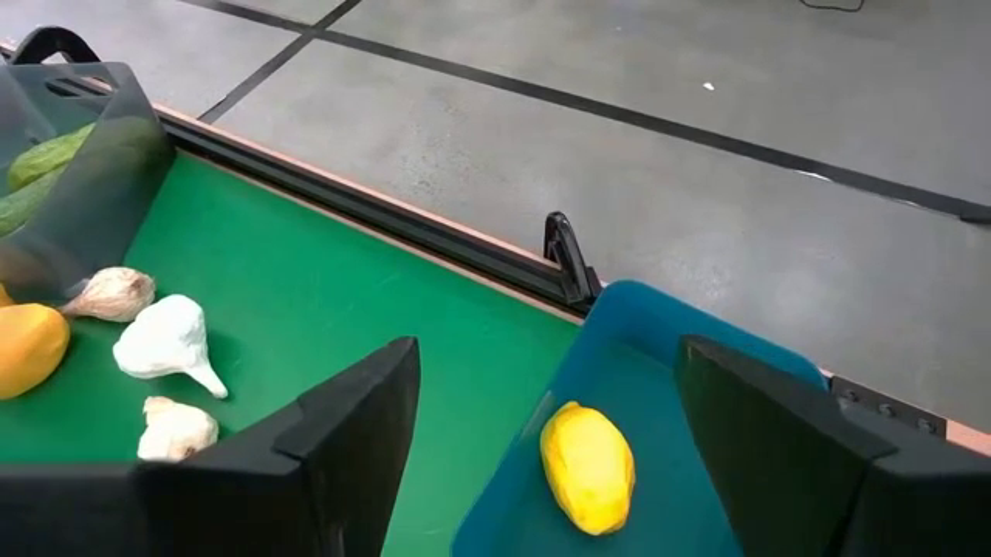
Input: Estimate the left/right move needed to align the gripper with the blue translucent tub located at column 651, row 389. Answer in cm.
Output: right by 9 cm
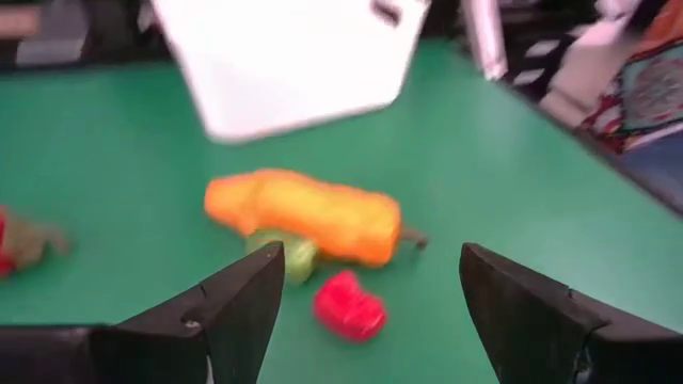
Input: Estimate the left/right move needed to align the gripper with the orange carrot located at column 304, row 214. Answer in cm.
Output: left by 3 cm
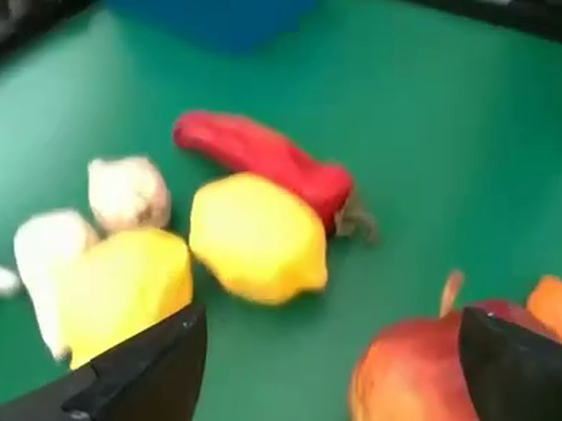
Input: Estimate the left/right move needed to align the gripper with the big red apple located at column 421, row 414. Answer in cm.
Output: right by 3 cm
